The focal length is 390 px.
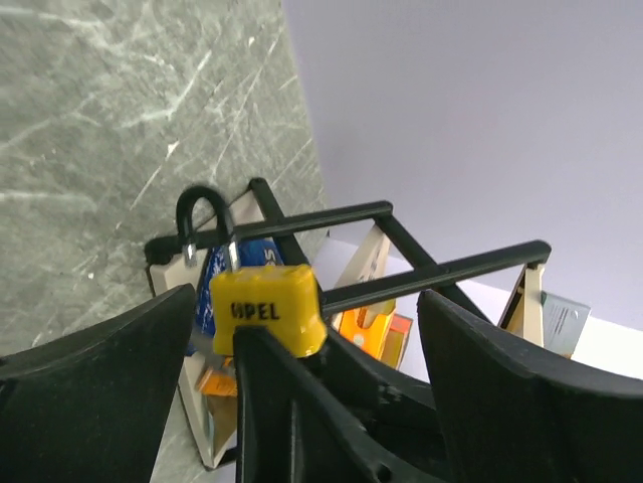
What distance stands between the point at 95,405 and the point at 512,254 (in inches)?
18.61

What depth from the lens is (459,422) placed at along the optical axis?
0.10m

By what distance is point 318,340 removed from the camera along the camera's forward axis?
170 mm

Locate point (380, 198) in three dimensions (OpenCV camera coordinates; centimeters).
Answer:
(13.4, -10.1, 88.1)

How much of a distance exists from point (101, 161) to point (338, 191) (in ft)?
1.97

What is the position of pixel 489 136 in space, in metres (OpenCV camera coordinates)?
(0.275, -0.174, 0.634)

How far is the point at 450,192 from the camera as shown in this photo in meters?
0.78

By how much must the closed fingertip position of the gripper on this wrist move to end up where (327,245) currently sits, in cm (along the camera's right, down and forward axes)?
(2.4, -1.5, 91.4)

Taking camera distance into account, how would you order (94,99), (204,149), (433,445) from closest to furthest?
1. (433,445)
2. (94,99)
3. (204,149)

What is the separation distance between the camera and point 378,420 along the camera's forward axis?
200 millimetres

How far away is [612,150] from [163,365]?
26.59 inches

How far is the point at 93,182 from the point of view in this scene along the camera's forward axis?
36.3 centimetres

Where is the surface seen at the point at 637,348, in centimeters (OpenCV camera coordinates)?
(68.9, 22.7, 84.4)

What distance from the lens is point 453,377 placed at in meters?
0.10

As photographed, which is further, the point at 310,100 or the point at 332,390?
the point at 310,100

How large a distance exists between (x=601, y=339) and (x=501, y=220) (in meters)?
0.37

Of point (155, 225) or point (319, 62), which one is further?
point (319, 62)

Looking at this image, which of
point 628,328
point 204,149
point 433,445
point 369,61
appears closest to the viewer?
point 433,445

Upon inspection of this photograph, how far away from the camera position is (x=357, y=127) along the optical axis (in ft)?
2.38

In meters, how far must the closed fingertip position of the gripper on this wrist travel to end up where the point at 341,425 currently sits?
0.06

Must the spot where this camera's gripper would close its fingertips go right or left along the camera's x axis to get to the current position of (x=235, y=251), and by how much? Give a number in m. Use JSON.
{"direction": "left", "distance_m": 0.032}

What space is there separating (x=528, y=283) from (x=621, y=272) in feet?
1.46

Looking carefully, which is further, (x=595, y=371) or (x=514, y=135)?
(x=514, y=135)

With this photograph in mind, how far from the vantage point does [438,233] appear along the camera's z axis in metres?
0.91

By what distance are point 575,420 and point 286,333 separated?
0.395 ft

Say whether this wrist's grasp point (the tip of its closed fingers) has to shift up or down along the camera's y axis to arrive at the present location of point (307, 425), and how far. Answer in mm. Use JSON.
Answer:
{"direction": "down", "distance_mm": 55}

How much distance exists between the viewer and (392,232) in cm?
51.9
